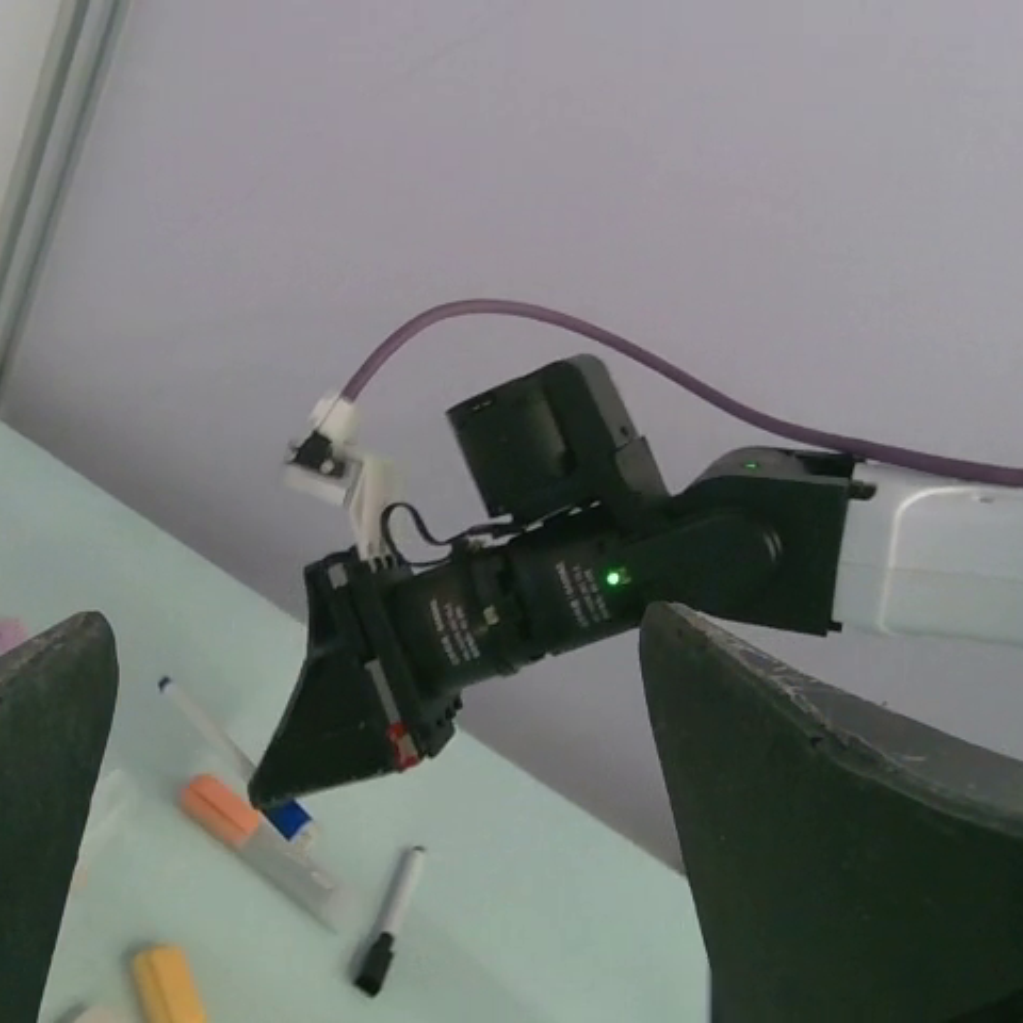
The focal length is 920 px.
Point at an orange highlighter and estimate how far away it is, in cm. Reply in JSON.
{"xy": [216, 808], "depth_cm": 50.3}
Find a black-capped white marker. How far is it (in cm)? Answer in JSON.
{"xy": [374, 968], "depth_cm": 47.6}
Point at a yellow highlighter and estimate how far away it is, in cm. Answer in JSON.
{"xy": [160, 964], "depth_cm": 41.6}
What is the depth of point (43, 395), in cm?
76.1
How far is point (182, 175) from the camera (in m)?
0.658
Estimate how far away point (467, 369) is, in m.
0.647
